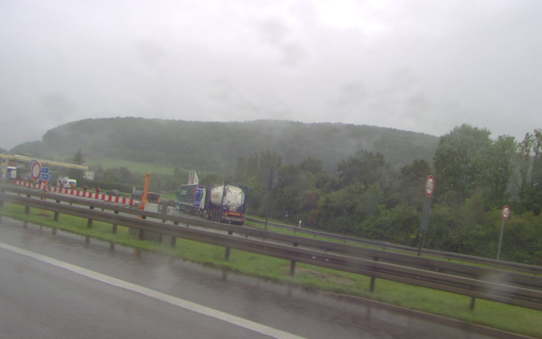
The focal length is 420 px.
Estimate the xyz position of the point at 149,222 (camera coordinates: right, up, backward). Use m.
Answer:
(-3.44, -1.46, -12.31)

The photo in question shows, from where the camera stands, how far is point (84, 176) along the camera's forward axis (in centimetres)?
1647

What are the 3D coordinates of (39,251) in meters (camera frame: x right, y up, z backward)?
(-4.80, -1.67, -9.15)

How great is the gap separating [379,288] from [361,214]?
68.0 m

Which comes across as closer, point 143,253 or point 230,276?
point 230,276

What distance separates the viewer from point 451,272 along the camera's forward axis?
289 inches

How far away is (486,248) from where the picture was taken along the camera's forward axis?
53.3 metres

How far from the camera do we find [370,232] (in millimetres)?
71182

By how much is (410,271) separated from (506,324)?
1.86 m

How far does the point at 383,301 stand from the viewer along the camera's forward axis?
25.2 feet

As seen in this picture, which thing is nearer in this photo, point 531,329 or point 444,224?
point 531,329

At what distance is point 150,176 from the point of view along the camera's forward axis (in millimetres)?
14671

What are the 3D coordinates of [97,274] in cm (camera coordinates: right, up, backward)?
(-300, -176, -752)

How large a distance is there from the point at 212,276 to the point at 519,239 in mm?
54568

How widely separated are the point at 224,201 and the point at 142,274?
34835 millimetres

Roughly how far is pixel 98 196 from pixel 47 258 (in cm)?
800

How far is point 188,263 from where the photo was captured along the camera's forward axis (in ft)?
34.3

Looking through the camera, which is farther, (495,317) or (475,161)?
(475,161)

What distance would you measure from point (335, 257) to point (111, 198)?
9.84 m

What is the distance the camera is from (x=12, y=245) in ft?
30.7

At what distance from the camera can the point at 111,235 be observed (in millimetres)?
13065

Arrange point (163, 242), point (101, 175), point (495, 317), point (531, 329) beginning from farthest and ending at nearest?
1. point (101, 175)
2. point (163, 242)
3. point (495, 317)
4. point (531, 329)

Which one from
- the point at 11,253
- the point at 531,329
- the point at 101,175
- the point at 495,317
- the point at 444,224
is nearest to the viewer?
the point at 531,329
